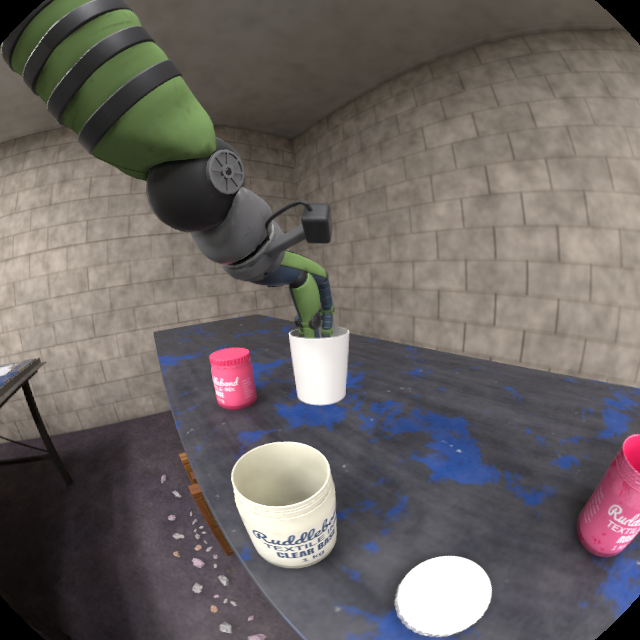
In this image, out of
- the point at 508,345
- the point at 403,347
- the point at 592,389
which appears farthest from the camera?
the point at 508,345

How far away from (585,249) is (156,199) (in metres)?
1.646

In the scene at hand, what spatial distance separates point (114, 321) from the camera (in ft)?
5.424

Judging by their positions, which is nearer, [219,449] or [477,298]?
[219,449]

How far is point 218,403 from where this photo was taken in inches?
22.94

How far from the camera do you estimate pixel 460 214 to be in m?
1.334

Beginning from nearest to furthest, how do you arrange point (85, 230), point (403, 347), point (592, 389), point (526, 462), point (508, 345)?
1. point (526, 462)
2. point (592, 389)
3. point (403, 347)
4. point (508, 345)
5. point (85, 230)

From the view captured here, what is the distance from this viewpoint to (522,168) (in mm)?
936

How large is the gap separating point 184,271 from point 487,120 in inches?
102.28

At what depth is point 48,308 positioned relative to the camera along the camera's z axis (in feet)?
4.036

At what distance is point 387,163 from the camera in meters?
1.659

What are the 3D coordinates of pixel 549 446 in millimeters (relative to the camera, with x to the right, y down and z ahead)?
(426, 235, 292)

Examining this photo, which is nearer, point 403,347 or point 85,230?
point 403,347

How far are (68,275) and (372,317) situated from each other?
103.34 inches

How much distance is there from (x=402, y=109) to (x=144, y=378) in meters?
3.099

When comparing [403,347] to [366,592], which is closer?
[366,592]

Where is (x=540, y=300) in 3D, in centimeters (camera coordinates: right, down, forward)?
(122.3, -10.8, 103.6)

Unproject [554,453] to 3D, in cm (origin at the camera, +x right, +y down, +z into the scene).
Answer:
(42.0, 23.9, 27.0)

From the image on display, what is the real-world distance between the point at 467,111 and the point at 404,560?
2.039 m

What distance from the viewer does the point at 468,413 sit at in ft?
1.547

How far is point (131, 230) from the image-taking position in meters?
1.651

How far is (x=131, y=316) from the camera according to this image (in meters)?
1.750

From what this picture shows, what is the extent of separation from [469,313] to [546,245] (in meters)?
0.655
